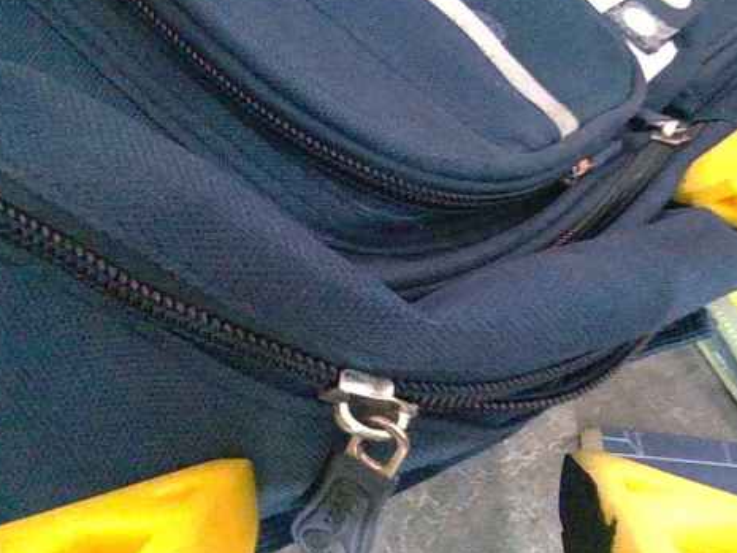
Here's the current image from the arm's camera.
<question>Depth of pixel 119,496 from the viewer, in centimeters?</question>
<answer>Approx. 8.0 centimeters</answer>
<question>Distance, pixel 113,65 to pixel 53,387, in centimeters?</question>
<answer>Approx. 5.4 centimeters</answer>
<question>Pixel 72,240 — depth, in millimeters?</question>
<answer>Approx. 77 millimeters</answer>
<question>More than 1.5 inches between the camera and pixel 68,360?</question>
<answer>Yes</answer>
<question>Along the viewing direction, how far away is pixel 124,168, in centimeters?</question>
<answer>Approx. 7.7 centimeters</answer>
